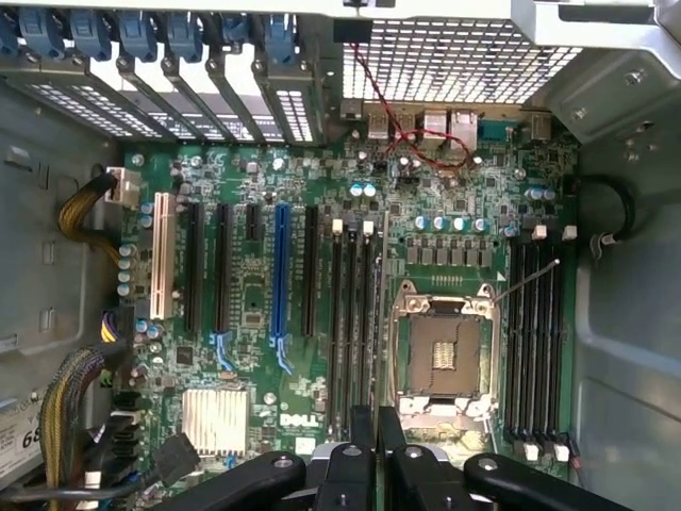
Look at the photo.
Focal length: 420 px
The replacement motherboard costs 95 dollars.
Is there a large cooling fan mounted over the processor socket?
No, it is uncovered.
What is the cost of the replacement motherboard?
The replacement motherboard costs 95 dollars.
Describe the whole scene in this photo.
The photo looks down into an open metal computer case holding a green Dell motherboard with expansion slots, memory slots and an open processor socket. Bundles of cables run along the left side, and a thin red wire hangs near the top. A black gripper reaches in from the bottom edge.
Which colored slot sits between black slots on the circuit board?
The blue slot
Taking depth into account, what's the distance between the surface at (591, 369) and the socket at (442, 357) in mm? Digits only.
97
Which is closer: the surface at (144, 115), the socket at (442, 357)?
surface at (144, 115)
Assess if the surface at (591, 369) is at a larger distance from the camera than the surface at (484, 30). Write 1 for yes and 0 for no.
1
